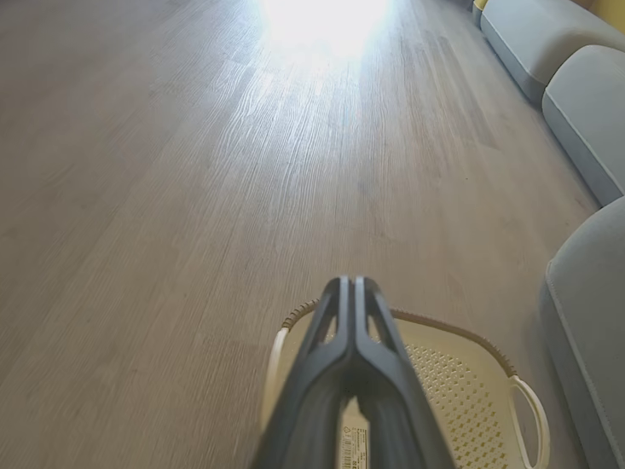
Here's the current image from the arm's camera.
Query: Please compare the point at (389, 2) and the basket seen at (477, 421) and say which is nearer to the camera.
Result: basket seen at (477, 421)
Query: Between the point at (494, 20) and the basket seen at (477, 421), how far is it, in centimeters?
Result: 228.2
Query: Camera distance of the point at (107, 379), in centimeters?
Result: 52.1
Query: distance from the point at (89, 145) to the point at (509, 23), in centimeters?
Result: 200.4
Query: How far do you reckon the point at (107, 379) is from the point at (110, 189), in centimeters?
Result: 35.0
